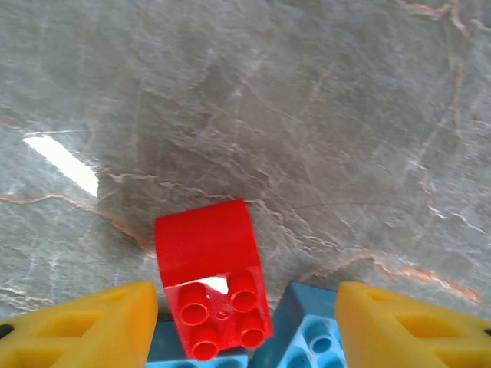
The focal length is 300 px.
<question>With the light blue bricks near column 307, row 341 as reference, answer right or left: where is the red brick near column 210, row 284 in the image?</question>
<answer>left</answer>
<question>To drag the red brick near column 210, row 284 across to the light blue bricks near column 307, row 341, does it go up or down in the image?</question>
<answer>down</answer>
